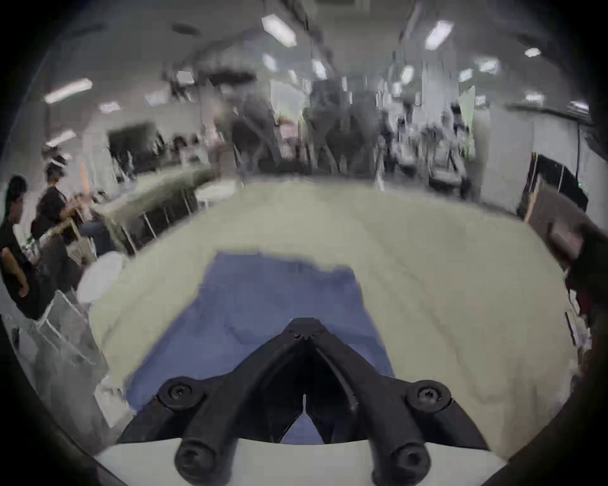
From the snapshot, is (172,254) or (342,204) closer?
(172,254)

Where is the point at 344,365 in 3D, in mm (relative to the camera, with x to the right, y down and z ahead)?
(17, 52, 64)

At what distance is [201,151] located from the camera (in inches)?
74.24

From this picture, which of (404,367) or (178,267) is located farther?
(178,267)

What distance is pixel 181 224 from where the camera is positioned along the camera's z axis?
618 millimetres

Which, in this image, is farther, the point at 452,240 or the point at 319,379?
the point at 452,240

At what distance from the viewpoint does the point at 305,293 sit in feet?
1.12

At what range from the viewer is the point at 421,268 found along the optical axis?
1.238ft

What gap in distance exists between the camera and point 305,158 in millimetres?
1331

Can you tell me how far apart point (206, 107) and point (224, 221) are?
21.612ft

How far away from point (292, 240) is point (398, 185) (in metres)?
2.54

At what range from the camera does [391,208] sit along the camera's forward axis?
658 mm

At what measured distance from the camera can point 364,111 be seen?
0.79m

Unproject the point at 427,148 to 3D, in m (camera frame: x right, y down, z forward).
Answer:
(2.459, -1.892, 2.714)

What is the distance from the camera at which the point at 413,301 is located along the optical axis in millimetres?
304

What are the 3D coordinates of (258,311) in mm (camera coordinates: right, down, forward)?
(-83, 124, 306)

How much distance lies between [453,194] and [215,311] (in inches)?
124.72

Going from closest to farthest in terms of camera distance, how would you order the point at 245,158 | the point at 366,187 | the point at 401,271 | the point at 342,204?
the point at 401,271
the point at 342,204
the point at 366,187
the point at 245,158

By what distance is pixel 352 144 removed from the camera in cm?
100.5

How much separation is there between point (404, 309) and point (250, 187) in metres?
0.93

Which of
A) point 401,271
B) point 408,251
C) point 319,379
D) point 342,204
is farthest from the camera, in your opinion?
point 342,204

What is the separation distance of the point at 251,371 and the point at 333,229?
492 millimetres

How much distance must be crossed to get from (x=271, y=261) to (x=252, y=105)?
1.10 metres
